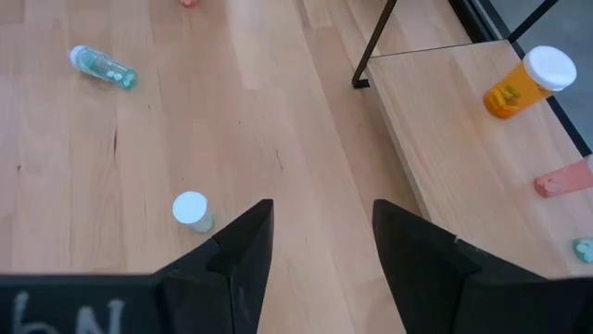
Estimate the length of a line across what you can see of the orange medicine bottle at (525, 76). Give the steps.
Real size ~ 3.9 cm
Edge pixels: (519, 64), (538, 100)
Apparent size = sqrt((538 - 519)**2 + (100 - 64)**2) = 41 px
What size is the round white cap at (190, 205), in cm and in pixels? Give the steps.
Real size ~ 2.6 cm
Edge pixels: (177, 219), (201, 195)
Apparent size = sqrt((201 - 177)**2 + (219 - 195)**2) = 34 px
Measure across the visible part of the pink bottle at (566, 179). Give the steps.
Real size ~ 2.2 cm
Edge pixels: (562, 168), (572, 191)
Apparent size = sqrt((572 - 562)**2 + (191 - 168)**2) = 25 px
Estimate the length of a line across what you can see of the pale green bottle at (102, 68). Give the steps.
Real size ~ 2.6 cm
Edge pixels: (99, 77), (107, 56)
Apparent size = sqrt((107 - 99)**2 + (77 - 56)**2) = 22 px
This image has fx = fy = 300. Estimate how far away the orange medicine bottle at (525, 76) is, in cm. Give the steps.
Distance = focal length * real size / apparent size = 300 * 3.9 / 41 = 28.5 cm
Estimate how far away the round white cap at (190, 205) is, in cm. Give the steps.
Distance = focal length * real size / apparent size = 300 * 2.6 / 34 = 22.9 cm
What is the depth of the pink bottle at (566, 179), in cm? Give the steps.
Distance = focal length * real size / apparent size = 300 * 2.2 / 25 = 26.4 cm
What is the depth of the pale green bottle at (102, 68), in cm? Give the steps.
Distance = focal length * real size / apparent size = 300 * 2.6 / 22 = 35.5 cm
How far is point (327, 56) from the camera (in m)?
0.389
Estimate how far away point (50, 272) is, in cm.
26.4
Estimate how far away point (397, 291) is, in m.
0.088
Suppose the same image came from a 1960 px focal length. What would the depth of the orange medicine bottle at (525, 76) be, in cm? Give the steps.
Distance = focal length * real size / apparent size = 1960 * 3.9 / 41 = 186.4 cm
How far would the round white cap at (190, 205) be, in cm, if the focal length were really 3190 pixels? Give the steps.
Distance = focal length * real size / apparent size = 3190 * 2.6 / 34 = 243.9 cm
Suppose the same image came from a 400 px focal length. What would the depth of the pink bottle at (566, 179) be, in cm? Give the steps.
Distance = focal length * real size / apparent size = 400 * 2.2 / 25 = 35.2 cm
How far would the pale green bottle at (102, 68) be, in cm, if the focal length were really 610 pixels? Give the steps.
Distance = focal length * real size / apparent size = 610 * 2.6 / 22 = 72.1 cm
